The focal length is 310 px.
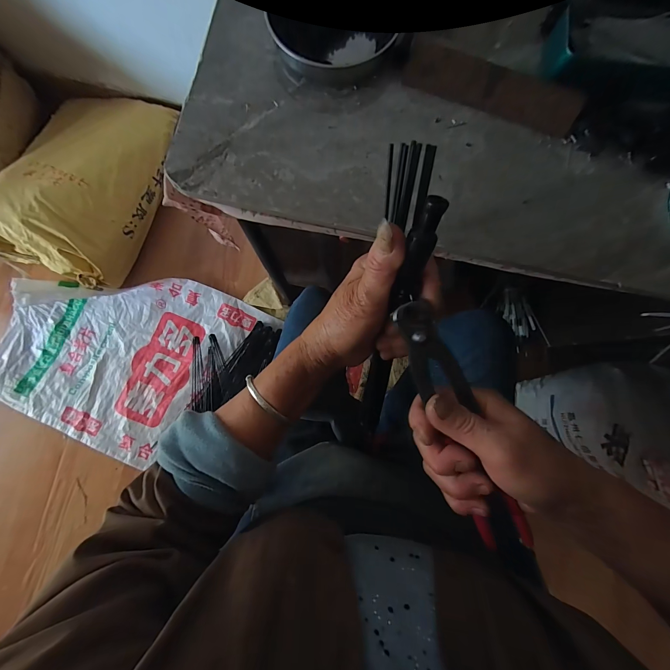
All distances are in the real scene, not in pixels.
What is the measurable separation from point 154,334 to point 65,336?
12.47 inches

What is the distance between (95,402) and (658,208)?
1.418 m

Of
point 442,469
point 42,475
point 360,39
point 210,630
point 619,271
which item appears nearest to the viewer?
point 210,630

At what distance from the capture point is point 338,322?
229 millimetres

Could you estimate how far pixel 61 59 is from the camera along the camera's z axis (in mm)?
1052

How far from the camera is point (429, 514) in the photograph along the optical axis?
11.36 inches

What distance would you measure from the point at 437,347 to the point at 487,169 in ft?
0.755

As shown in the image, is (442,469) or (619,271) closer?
(442,469)

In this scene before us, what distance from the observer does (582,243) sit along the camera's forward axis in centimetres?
32.0

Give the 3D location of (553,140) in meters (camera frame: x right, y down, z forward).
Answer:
(0.237, -0.211, 0.335)

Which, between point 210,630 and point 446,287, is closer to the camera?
point 210,630

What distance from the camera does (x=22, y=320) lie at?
1.090m

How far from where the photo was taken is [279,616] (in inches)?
6.26

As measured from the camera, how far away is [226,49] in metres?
0.347

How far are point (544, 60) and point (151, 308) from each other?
1.181m

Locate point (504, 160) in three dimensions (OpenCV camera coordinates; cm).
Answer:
(18.0, -18.5, 33.0)

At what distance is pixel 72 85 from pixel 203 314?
108.2 cm

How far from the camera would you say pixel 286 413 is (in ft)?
0.866

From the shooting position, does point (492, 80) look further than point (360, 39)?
No

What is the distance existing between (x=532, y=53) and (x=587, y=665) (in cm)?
53.0

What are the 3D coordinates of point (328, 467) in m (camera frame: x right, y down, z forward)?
(-0.008, 0.166, 0.388)

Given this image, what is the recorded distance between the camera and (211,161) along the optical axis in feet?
1.059

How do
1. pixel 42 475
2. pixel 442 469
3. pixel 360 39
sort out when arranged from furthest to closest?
pixel 42 475 > pixel 360 39 > pixel 442 469
